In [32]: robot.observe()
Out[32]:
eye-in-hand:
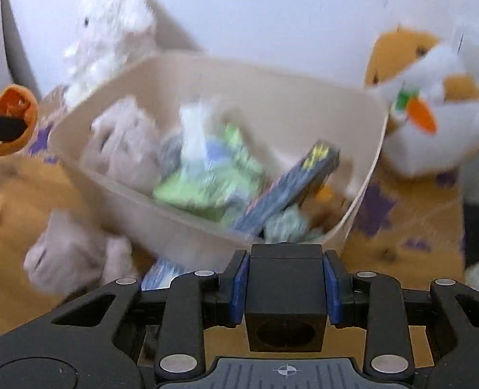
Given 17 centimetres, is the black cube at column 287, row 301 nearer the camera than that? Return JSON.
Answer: {"result": true}
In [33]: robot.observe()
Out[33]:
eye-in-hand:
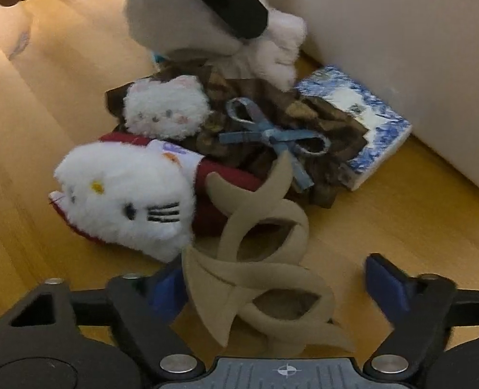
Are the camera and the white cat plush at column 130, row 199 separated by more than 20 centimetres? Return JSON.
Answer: {"result": false}
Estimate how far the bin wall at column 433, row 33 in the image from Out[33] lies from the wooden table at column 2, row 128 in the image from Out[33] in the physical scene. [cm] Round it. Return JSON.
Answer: {"result_cm": 28}
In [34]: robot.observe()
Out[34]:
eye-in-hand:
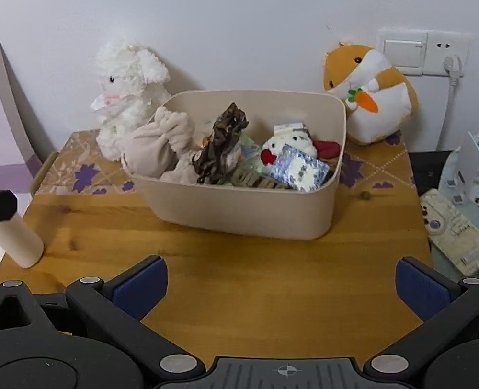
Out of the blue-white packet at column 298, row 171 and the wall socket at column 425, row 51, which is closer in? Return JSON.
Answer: {"result": "blue-white packet"}
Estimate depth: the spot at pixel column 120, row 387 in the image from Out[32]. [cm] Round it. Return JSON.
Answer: {"result_cm": 5}
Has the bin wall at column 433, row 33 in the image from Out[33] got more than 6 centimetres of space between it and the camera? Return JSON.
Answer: {"result": true}
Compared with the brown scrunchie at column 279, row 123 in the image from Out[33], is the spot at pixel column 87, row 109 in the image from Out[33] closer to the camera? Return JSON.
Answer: {"result": false}
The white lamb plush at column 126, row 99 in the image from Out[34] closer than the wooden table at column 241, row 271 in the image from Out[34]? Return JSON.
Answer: {"result": false}
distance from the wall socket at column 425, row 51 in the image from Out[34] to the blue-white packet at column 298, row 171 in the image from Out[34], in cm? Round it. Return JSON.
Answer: {"result_cm": 35}
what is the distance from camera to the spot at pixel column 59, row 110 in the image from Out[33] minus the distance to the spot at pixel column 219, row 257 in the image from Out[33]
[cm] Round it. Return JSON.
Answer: {"result_cm": 10}
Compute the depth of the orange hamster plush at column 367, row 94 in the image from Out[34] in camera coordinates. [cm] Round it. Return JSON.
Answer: {"result_cm": 52}
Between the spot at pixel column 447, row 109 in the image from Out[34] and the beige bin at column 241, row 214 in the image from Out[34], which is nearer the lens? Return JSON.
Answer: {"result": "beige bin at column 241, row 214 in the image from Out[34]"}
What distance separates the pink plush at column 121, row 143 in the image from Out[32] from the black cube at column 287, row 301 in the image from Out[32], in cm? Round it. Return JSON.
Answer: {"result_cm": 23}
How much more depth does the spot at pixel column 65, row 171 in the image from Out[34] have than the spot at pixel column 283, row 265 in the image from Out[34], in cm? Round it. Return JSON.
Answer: {"result_cm": 24}
